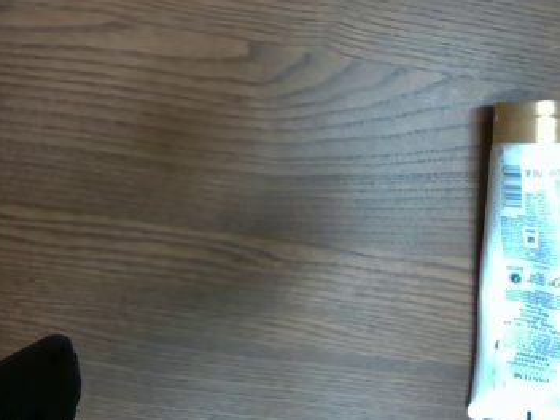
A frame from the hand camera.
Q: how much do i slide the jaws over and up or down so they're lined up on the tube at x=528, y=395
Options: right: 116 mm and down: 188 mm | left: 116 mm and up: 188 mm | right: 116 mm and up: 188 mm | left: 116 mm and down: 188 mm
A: right: 116 mm and down: 188 mm
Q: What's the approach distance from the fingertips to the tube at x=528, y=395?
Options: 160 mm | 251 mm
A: 160 mm
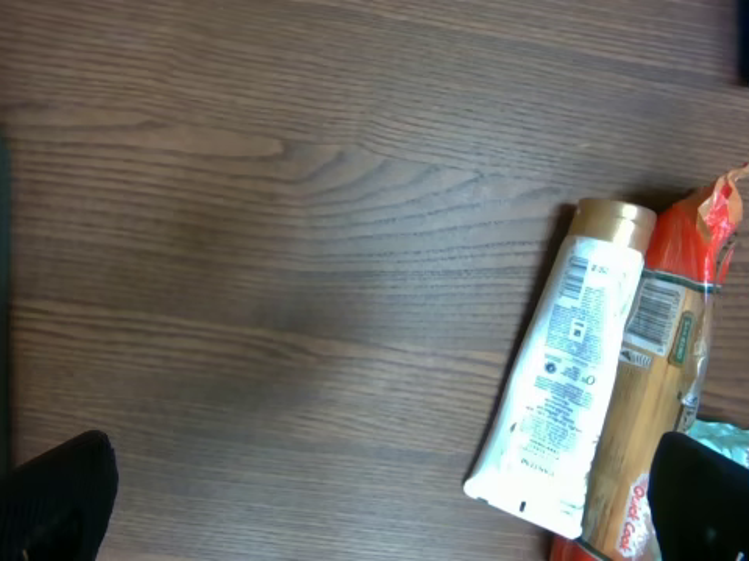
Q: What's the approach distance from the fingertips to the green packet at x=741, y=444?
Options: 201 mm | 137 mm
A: 201 mm
